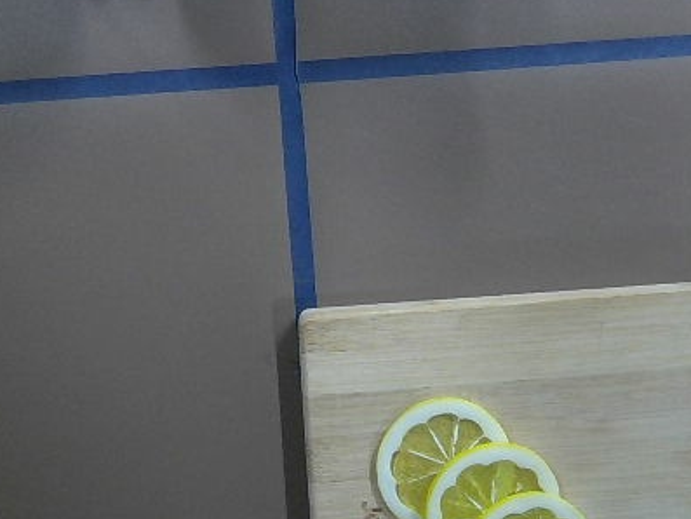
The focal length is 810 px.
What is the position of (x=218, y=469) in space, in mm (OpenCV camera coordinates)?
(-57, 94, 366)

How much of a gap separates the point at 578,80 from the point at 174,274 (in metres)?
0.201

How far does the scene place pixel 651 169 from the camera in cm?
36.5

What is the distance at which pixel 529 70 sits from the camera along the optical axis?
36.1 cm

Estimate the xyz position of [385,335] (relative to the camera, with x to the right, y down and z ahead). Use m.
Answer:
(0.017, 0.033, 0.351)

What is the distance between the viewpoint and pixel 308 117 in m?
0.359

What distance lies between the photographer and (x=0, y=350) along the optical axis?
360 millimetres

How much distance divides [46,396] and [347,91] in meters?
0.190

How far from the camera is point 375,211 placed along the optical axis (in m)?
0.363

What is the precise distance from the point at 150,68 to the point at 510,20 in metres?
0.162

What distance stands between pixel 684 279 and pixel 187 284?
22.5 cm

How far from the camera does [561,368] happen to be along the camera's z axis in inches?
13.95

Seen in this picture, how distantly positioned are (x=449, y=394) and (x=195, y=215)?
0.448 ft

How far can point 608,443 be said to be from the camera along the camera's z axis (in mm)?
357

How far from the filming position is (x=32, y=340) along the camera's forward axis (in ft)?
1.182

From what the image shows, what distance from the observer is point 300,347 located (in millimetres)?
354

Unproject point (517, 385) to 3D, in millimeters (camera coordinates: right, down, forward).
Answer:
(75, 55, 354)

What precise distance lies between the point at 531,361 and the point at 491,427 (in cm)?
3.3
